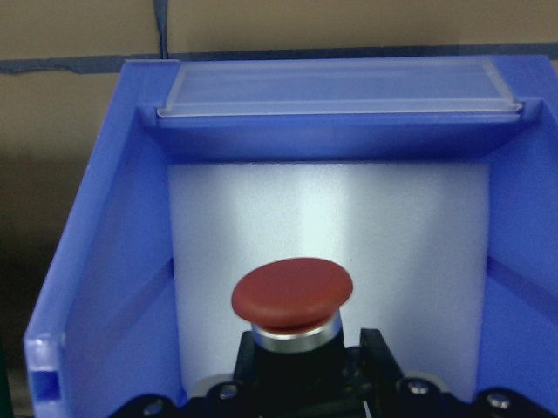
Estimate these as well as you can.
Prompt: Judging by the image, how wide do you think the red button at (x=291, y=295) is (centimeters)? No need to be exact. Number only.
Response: 4

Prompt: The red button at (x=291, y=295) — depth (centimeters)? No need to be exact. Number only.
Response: 13

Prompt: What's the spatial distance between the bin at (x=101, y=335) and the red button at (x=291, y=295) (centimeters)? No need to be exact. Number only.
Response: 7

